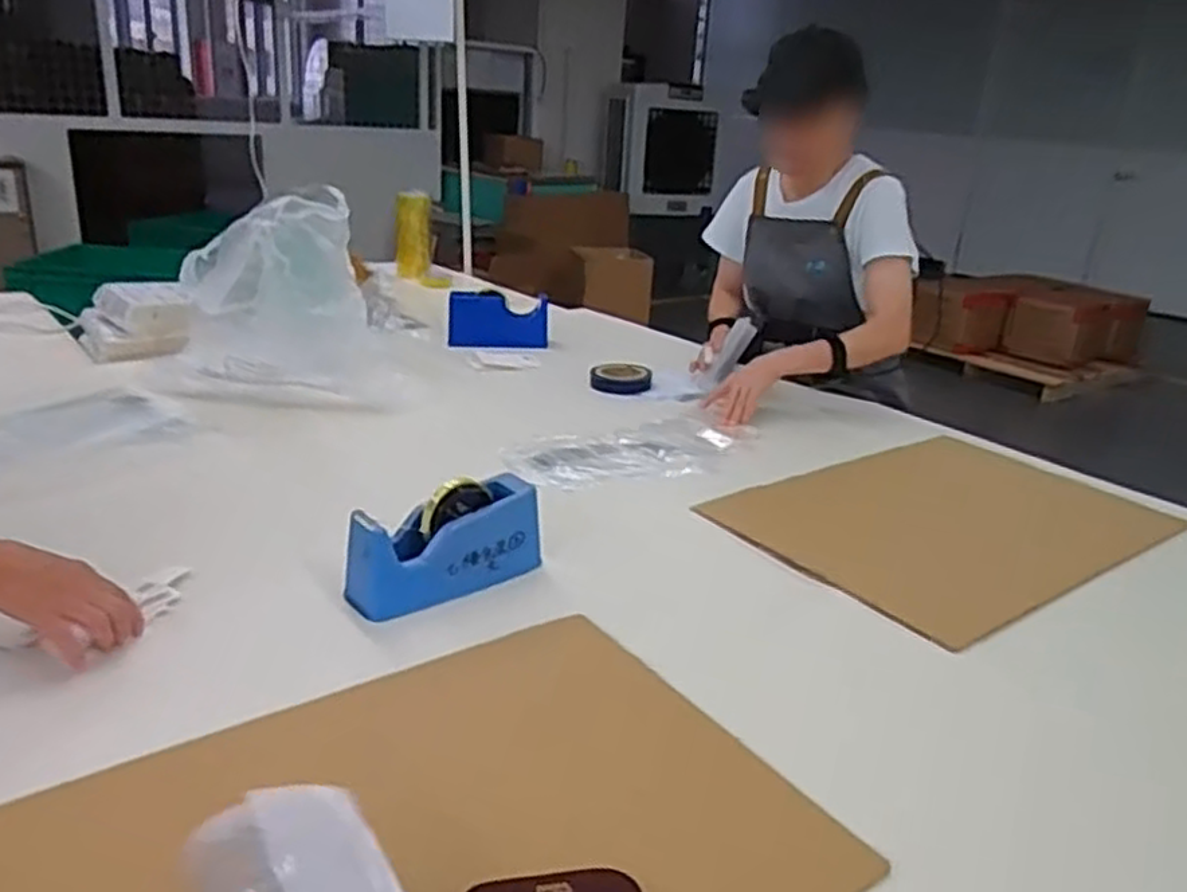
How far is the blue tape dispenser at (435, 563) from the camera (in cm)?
91.5
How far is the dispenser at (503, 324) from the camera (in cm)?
177.2
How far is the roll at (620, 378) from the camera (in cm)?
157.8
